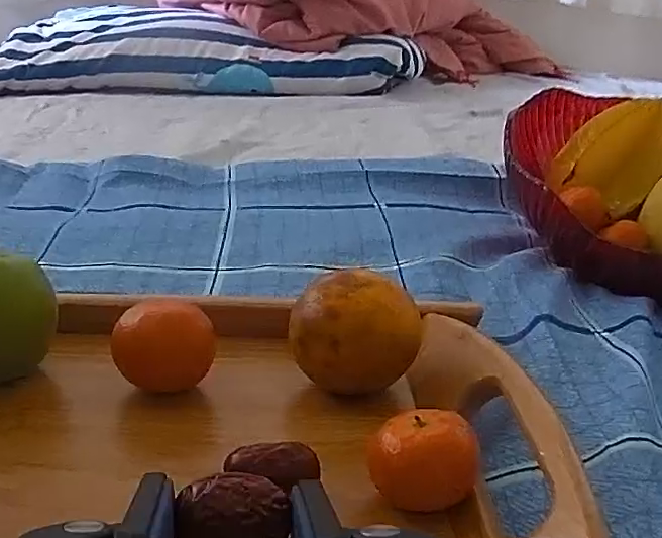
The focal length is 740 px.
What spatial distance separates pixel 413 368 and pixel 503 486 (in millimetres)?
84

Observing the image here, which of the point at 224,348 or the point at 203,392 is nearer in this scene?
the point at 203,392

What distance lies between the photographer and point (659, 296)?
1.433ft

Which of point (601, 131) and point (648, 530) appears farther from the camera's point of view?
point (601, 131)

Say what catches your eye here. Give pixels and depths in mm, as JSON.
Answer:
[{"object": "wrinkled brown fruit", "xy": [233, 515], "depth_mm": 136}]

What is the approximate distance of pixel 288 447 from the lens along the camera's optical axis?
0.782 feet

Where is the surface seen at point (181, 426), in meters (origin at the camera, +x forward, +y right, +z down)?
(0.280, -0.057, 0.060)

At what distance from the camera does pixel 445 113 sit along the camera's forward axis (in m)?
1.002

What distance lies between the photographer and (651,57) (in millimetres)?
1649

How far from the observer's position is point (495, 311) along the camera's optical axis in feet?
1.296

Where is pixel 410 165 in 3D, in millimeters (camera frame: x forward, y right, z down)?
(626, 67, -87)

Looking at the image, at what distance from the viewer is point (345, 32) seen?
3.619 ft

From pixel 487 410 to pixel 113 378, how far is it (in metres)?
0.156

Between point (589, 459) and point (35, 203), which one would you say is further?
point (35, 203)

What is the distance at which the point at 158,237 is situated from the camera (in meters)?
0.475

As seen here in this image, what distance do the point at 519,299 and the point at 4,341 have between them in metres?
0.265

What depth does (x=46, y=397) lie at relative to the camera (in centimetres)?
29.1

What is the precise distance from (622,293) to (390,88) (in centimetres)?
75.7
